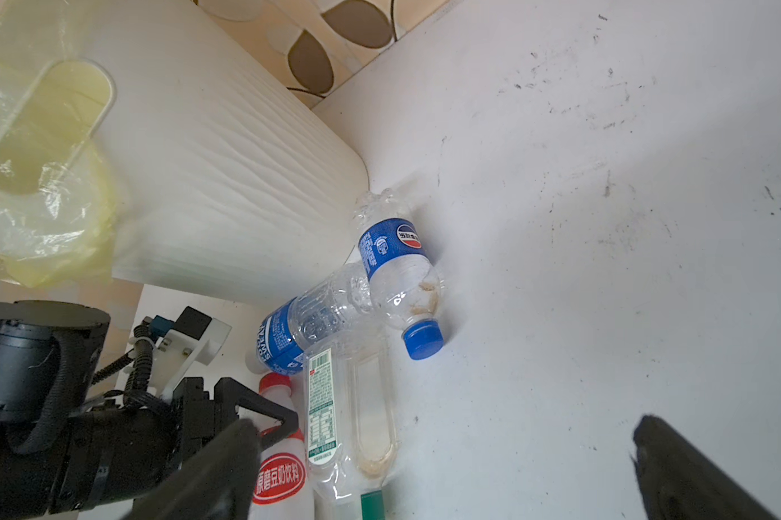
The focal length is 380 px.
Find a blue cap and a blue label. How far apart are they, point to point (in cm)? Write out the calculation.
Blue cap: pixel (421, 338), depth ~ 29.8 cm
Blue label: pixel (392, 240), depth ~ 33.4 cm
Difference across the image ~ 7.7 cm
Depth difference = 33.4 - 29.8 = 3.6 cm
Straight-line distance = sqrt(difference across the image**2 + depth difference**2) = sqrt(7.7**2 + 3.6**2) = 8.5 cm
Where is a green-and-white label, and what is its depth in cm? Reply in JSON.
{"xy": [320, 368], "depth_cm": 31.5}
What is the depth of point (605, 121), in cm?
32.5
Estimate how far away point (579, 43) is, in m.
0.372
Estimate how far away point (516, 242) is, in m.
0.326
